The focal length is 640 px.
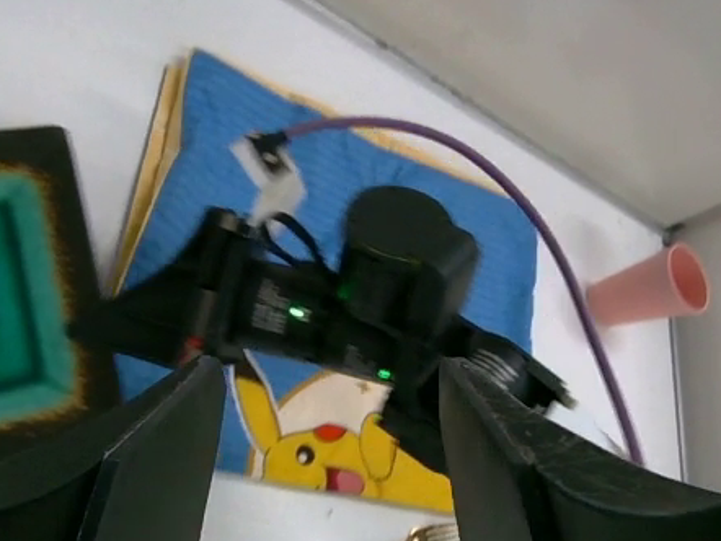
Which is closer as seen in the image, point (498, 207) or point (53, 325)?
point (53, 325)

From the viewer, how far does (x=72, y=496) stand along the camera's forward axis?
0.232 ft

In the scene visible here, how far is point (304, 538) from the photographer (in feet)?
1.722

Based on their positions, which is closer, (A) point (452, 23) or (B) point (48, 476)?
(B) point (48, 476)

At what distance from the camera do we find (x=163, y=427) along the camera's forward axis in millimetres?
103

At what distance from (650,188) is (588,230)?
16.6 centimetres

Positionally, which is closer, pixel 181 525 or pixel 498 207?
pixel 181 525

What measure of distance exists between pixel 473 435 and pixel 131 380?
1.364 feet

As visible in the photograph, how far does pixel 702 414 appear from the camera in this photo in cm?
93.4

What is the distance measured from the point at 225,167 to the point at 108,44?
0.145 meters

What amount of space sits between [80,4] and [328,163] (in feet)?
0.864

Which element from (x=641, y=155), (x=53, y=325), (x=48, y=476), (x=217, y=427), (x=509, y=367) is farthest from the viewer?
(x=641, y=155)

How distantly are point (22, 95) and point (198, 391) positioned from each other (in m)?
0.474

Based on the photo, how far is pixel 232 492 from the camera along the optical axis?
502 millimetres

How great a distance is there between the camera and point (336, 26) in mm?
742

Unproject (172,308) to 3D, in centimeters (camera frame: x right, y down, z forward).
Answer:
(-11.2, 2.3, 37.7)

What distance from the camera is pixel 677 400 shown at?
0.938 meters

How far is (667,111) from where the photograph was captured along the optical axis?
85.0 centimetres

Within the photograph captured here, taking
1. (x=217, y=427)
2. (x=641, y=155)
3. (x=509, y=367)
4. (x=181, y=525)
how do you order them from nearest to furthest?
(x=181, y=525)
(x=217, y=427)
(x=509, y=367)
(x=641, y=155)

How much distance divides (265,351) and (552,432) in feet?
0.957

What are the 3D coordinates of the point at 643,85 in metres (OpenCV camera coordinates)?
(0.356, -0.233, 0.814)

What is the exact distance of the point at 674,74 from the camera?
79.4cm

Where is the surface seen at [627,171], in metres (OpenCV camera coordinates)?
(0.400, -0.147, 0.965)
